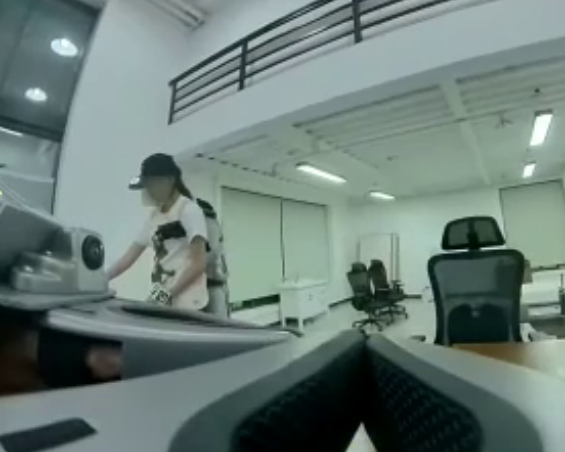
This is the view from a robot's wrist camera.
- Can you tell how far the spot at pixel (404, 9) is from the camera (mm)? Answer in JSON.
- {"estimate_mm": 2163}
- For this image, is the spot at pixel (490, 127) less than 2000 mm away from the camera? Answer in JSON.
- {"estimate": false}
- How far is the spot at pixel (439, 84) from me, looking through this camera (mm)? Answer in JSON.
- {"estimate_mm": 2357}
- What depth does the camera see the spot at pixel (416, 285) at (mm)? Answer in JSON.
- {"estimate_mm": 5520}
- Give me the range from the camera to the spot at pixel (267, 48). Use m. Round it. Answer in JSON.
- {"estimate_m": 3.24}
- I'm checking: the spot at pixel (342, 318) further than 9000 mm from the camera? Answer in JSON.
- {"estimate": false}
